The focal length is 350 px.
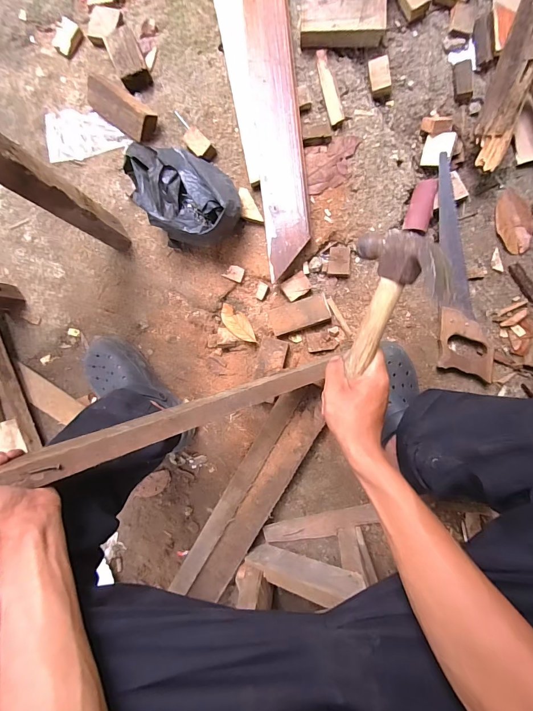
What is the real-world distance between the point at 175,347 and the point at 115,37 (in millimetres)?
616

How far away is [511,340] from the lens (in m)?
0.655

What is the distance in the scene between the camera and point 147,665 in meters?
0.321

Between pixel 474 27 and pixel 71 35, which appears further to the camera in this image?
pixel 71 35

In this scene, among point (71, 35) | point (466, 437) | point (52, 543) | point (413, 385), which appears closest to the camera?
point (52, 543)

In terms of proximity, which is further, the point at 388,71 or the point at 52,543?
the point at 388,71

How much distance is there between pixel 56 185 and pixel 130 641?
57.9cm

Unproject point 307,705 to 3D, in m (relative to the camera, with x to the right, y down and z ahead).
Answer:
(0.036, 0.312, 0.308)

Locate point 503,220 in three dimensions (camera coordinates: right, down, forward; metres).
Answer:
(0.448, -0.254, 0.652)

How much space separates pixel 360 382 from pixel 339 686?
0.278m

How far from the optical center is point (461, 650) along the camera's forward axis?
0.282 m

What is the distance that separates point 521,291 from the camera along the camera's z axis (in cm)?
65.1

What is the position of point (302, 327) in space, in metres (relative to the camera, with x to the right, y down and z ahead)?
(0.073, -0.057, 0.704)

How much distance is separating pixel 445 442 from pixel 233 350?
43.0 cm

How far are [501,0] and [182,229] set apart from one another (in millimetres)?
715

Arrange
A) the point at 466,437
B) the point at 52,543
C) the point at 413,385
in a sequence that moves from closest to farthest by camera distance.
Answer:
the point at 52,543
the point at 466,437
the point at 413,385

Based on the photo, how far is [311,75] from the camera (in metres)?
0.674

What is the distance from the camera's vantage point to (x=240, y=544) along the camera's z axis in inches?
27.80

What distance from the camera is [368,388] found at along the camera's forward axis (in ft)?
1.215

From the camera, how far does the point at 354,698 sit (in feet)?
0.992

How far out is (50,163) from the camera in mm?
737

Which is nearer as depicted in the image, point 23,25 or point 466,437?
point 466,437

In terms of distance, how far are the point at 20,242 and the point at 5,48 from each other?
41.3 centimetres
